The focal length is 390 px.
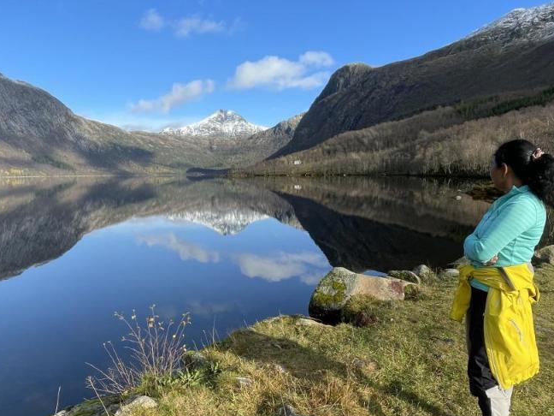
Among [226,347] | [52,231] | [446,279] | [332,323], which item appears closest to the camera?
[226,347]

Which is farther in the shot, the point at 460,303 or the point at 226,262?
the point at 226,262

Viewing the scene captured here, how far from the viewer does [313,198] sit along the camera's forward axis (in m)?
65.0

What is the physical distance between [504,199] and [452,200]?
4978 cm

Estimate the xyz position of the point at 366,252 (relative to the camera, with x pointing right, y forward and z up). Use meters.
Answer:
(5.34, 23.26, -2.82)

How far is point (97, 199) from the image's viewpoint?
72525 mm

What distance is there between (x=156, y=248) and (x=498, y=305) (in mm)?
24239

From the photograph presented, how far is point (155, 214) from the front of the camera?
158ft

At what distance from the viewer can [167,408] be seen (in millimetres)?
4956

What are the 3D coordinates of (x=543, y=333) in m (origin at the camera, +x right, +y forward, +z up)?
(5.29, 7.61, -2.55)

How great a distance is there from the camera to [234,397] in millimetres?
5239

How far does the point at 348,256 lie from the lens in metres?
22.5

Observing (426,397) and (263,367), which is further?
(263,367)

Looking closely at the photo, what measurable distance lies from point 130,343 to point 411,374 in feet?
26.5

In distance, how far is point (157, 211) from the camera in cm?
5105

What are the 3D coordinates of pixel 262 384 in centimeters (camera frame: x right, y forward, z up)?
(-21, 554, -264)

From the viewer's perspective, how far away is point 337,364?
21.6ft

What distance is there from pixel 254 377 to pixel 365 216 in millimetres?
34171

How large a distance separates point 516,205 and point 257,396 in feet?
13.1

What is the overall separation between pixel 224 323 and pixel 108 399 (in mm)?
6266

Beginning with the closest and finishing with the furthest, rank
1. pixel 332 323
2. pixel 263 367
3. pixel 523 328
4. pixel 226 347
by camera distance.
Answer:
pixel 523 328 → pixel 263 367 → pixel 226 347 → pixel 332 323

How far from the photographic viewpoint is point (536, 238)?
382 centimetres

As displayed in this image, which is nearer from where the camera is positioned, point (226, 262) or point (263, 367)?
point (263, 367)
